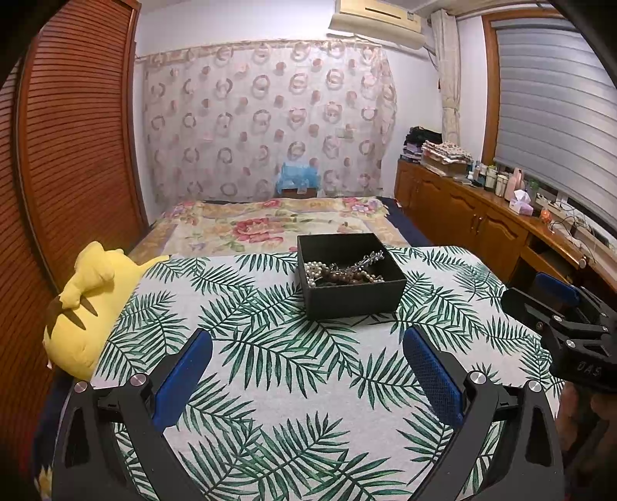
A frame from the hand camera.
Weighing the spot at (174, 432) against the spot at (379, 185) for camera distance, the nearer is the spot at (174, 432).
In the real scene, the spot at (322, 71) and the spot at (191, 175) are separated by 1.50 m, point to point.
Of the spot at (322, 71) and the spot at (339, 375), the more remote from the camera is the spot at (322, 71).
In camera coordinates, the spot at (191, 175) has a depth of 1.87 m.
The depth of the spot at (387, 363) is 0.24 m.
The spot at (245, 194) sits 2.07 m from the camera.
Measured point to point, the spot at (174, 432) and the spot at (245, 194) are 2.12 m apart.
